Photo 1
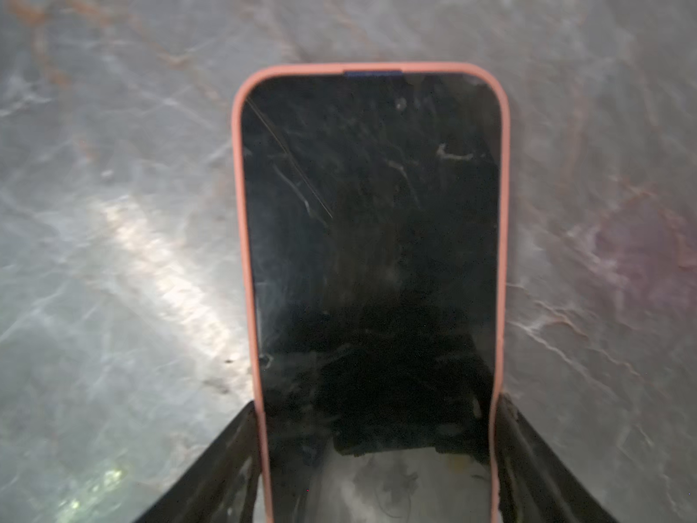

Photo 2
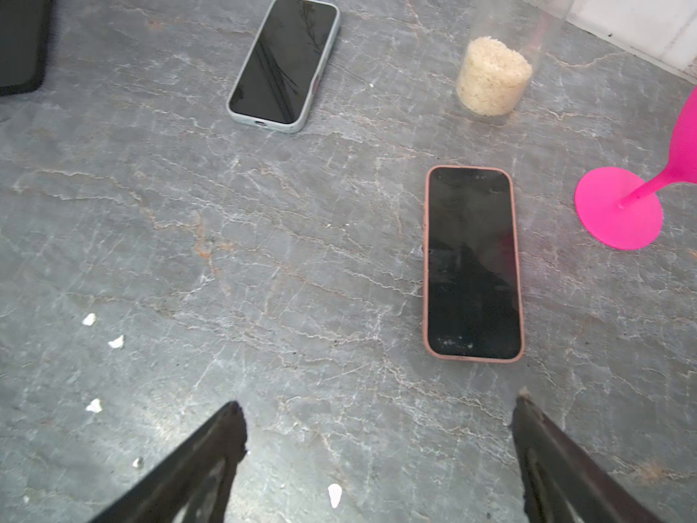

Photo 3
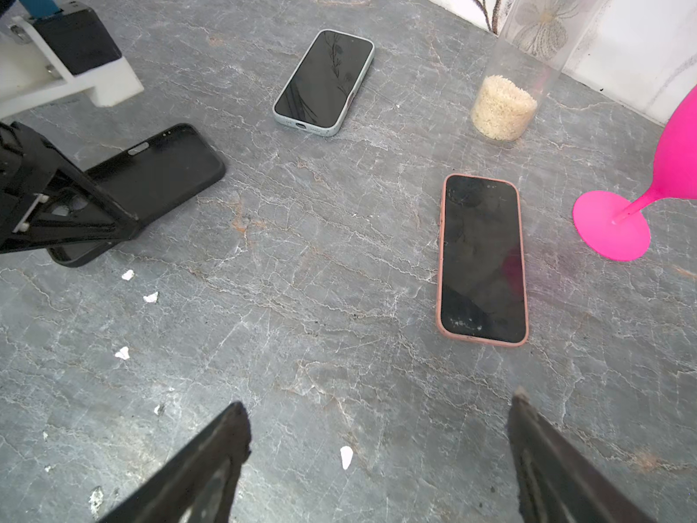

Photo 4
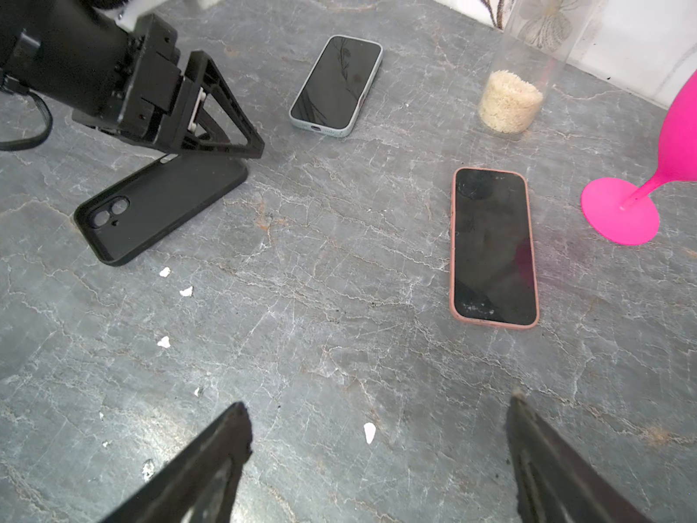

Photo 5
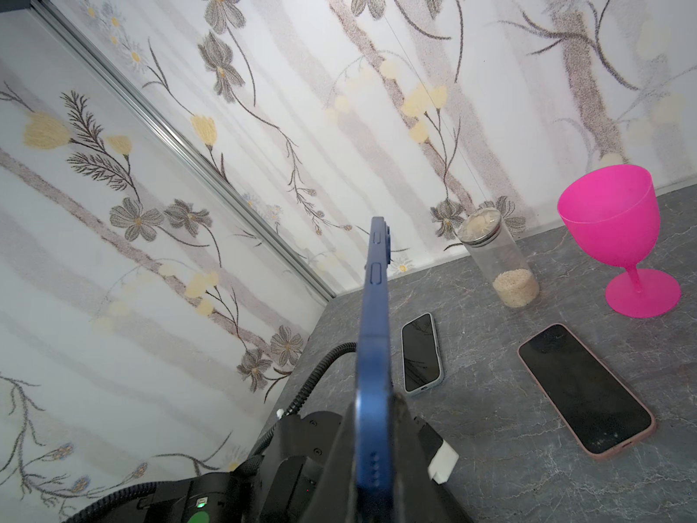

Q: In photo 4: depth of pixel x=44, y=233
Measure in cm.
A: 31.1
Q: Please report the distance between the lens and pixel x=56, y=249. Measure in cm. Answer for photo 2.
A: 26.7
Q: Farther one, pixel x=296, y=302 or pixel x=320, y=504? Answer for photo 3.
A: pixel x=296, y=302
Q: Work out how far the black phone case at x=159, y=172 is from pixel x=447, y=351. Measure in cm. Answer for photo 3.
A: 30.7
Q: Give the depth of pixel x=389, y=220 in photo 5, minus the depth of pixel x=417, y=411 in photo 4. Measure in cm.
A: 51.2
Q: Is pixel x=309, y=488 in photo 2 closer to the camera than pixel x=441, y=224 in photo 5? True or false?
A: True
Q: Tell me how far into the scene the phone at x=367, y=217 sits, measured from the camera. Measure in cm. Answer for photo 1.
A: 8.7
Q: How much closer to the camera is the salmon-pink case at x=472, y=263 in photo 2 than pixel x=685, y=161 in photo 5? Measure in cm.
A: 18.5
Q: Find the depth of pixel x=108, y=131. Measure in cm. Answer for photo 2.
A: 29.6
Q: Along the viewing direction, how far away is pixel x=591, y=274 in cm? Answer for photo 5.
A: 41.5
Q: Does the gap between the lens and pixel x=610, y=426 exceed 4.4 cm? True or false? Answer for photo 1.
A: True
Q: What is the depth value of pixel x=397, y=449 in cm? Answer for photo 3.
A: 20.9
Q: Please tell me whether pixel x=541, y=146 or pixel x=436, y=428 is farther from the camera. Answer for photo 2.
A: pixel x=541, y=146
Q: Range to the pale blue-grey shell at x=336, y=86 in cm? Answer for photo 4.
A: 35.0
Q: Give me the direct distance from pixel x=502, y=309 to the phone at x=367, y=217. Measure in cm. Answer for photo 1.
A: 5.2
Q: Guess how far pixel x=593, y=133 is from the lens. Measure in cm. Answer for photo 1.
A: 8.6
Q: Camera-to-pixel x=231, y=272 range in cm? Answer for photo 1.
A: 9.6
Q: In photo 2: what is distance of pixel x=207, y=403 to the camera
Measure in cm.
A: 22.5
